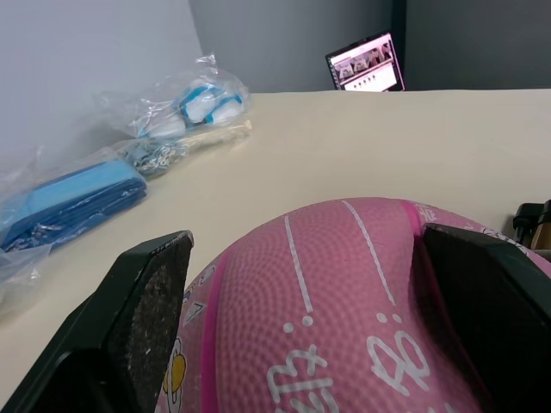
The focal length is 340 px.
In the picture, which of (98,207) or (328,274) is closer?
(328,274)

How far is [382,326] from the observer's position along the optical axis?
0.07 m

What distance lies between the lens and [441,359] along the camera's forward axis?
0.07 metres

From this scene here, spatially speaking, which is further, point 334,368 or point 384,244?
point 384,244

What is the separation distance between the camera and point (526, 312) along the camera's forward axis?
60 mm

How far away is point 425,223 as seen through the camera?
0.10 meters

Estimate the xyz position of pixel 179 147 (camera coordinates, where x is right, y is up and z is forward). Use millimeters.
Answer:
(-149, 85, 497)

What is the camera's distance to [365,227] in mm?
98

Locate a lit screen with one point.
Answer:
(367, 64)

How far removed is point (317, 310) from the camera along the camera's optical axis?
75 mm

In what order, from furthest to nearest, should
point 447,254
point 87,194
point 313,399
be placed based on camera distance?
point 87,194
point 447,254
point 313,399

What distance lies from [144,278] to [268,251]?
3.7 centimetres

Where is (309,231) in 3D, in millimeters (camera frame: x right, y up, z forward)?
(9, -8, 98)

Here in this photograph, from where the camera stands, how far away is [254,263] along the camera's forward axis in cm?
9.4

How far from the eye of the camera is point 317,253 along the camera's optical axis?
0.289 ft

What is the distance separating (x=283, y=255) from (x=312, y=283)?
14 mm

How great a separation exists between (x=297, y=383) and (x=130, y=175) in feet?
1.38

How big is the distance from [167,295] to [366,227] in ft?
0.19
